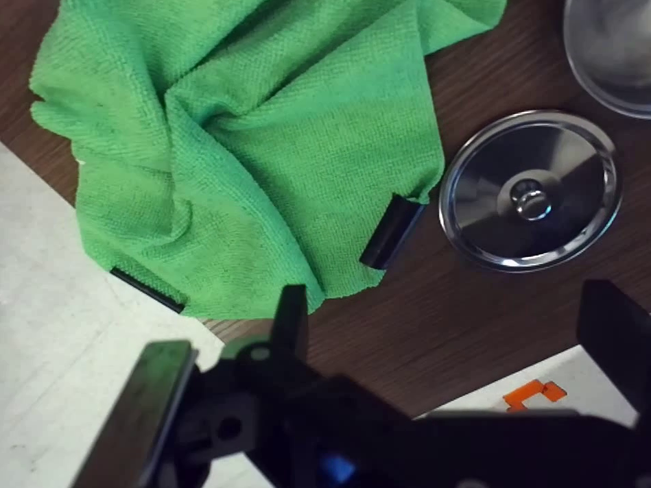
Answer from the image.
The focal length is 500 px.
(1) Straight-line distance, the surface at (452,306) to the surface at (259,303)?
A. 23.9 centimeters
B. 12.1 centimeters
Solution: B
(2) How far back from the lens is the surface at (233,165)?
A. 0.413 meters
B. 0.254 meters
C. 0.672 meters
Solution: B
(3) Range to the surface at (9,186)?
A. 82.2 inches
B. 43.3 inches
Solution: B
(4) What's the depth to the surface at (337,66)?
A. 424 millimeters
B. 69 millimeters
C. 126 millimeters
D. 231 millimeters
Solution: D
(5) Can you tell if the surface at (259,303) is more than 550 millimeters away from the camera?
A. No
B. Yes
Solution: A
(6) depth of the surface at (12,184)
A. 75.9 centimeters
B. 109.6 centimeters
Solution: B
